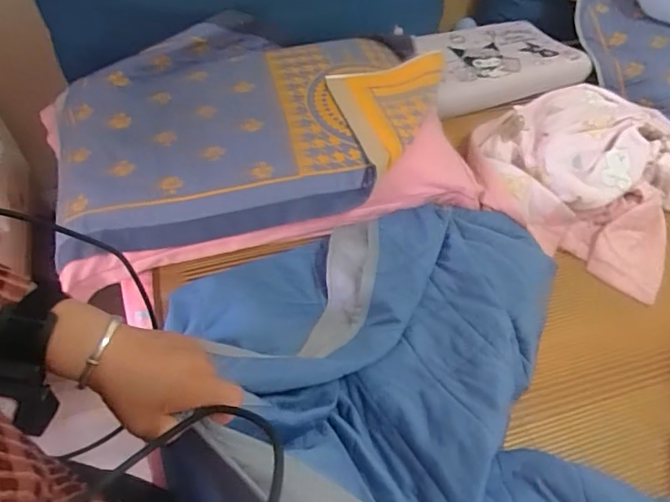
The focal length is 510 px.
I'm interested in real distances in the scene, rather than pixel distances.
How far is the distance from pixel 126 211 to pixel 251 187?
190 millimetres

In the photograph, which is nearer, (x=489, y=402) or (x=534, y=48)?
(x=489, y=402)

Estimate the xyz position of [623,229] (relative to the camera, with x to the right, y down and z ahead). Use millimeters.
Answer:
(490, -37, 862)

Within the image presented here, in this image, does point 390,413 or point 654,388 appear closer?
point 390,413

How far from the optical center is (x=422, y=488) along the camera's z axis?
1.951 ft

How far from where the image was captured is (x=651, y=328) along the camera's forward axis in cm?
80.2

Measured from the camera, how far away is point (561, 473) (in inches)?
24.20

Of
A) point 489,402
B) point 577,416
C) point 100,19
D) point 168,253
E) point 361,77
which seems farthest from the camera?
point 100,19

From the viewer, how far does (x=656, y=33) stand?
107.9cm

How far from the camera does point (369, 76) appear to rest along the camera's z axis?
2.977 ft

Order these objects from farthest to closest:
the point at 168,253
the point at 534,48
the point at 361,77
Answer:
1. the point at 534,48
2. the point at 361,77
3. the point at 168,253

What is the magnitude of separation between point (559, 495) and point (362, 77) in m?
0.70

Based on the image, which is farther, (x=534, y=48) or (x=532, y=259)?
(x=534, y=48)

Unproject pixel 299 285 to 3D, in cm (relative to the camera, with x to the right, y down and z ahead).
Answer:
(-5.5, 5.3, 77.1)

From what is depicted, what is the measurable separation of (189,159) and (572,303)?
65.3 centimetres

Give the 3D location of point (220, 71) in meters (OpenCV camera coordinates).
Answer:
(-0.208, -0.325, 0.913)

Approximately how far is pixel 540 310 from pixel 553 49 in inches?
25.86

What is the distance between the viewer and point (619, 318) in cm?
80.6

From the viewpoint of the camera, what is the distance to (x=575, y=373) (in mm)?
747

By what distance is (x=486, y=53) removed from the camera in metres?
1.10

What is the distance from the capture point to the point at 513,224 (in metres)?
0.85

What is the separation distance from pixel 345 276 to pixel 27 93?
881 millimetres

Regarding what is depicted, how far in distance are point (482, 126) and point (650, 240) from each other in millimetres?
365
